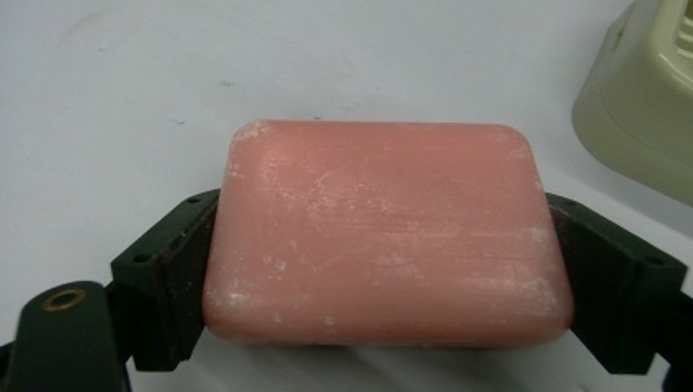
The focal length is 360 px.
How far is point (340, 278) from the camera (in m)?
0.067
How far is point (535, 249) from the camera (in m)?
0.071
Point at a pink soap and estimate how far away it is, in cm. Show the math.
Position in the image: (386, 242)
Edges: (215, 231), (555, 235)
Size in pixels = √((555 - 215)² + (235 - 231)²) = 340 px
Actual size ≈ 7.1 cm
Depth = focal length × actual size / size in pixels = 360 × 7.1 / 340 = 7.5 cm
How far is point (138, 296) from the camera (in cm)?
6.3
